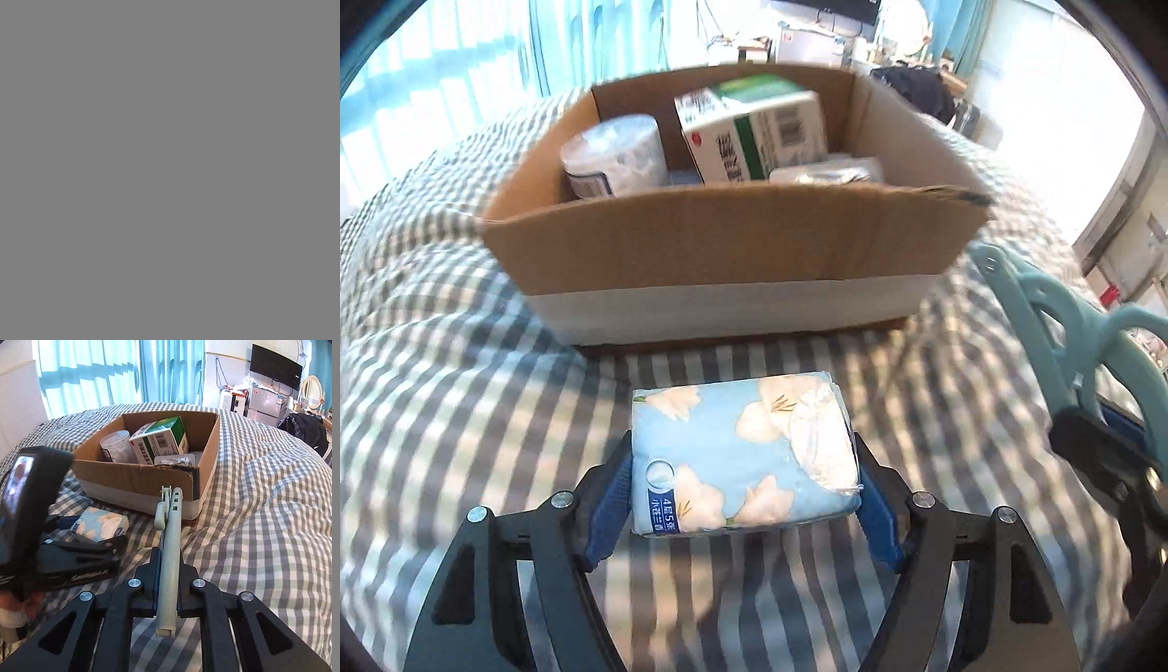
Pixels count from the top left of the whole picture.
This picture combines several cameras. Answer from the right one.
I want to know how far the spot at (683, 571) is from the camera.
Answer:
11.1 cm
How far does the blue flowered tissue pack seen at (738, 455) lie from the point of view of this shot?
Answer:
9.3 cm
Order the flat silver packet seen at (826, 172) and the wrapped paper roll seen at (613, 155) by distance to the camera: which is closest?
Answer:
the wrapped paper roll
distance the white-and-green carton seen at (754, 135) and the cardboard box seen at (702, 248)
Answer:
9.4 cm
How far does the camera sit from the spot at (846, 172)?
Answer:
16.1 cm
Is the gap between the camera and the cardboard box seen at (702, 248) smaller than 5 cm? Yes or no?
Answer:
no
